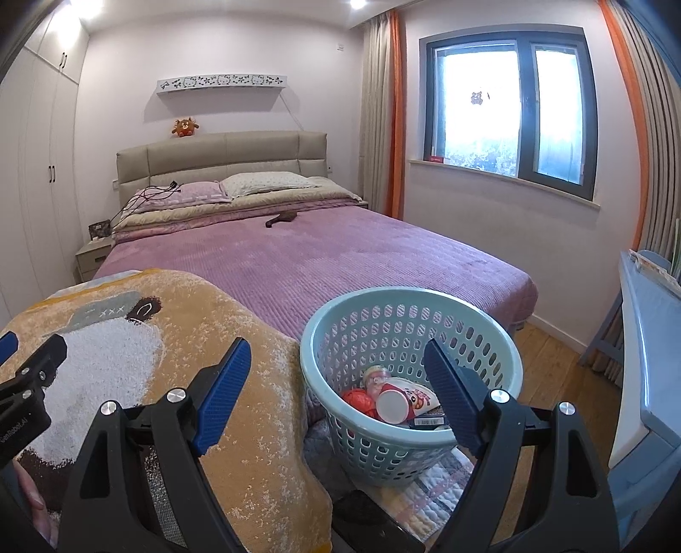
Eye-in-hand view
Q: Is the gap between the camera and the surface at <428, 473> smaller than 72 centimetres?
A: yes
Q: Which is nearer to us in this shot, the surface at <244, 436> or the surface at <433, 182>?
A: the surface at <244, 436>
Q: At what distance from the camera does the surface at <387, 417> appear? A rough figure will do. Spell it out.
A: thirty-one centimetres
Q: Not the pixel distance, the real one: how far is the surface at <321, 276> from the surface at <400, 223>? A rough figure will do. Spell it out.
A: eighty-nine centimetres
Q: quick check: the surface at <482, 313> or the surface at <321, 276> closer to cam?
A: the surface at <482, 313>
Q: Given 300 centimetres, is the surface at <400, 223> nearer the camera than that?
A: yes
